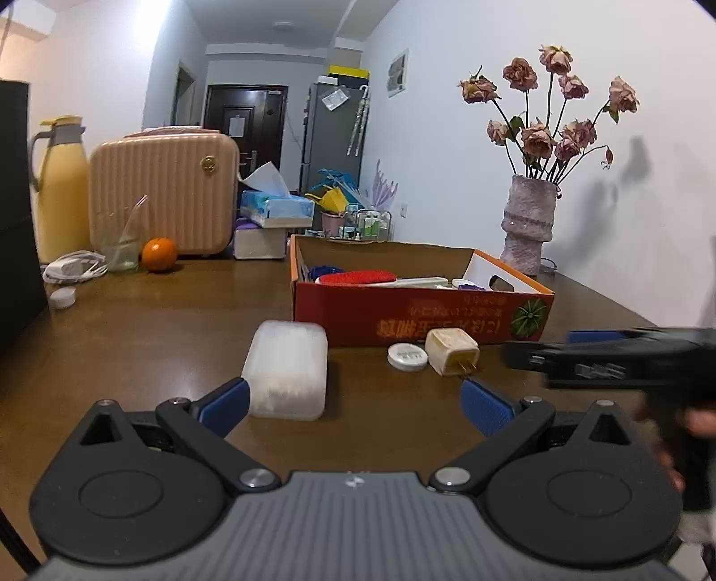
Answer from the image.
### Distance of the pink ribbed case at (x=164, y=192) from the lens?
approximately 49.9cm

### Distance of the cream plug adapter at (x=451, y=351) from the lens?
approximately 29.9cm

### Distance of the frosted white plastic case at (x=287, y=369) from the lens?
approximately 23.0cm

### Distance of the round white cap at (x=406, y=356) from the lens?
approximately 32.0cm

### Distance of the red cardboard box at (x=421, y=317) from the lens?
approximately 34.1cm

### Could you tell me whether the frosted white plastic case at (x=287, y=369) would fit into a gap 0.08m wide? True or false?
true

